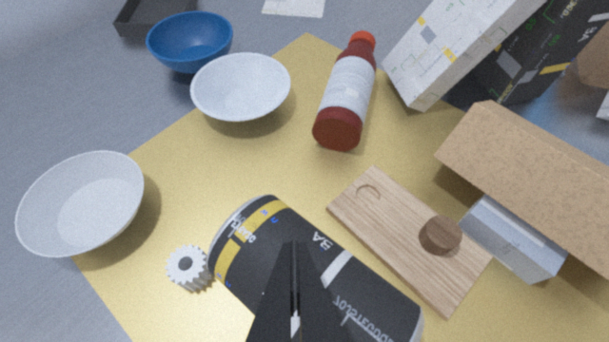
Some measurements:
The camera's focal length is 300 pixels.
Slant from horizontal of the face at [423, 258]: 0°
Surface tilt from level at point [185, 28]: 60°
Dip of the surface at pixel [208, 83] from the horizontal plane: 44°
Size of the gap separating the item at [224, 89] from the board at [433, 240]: 10.0cm
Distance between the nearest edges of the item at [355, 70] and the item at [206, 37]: 11.8cm
